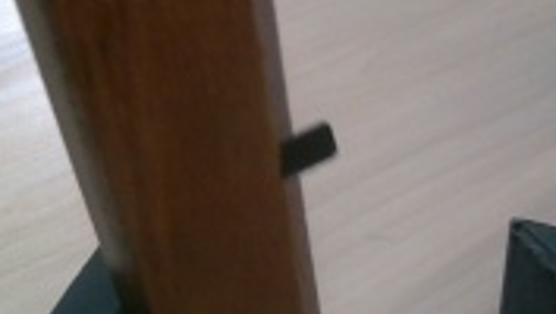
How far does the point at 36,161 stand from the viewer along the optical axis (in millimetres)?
253

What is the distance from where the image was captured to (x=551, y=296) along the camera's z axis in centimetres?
7.7

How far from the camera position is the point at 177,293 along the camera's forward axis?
6.5 centimetres

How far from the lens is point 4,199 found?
239 millimetres

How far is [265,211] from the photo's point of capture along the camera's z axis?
0.216ft

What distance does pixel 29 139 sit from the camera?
26.1 centimetres
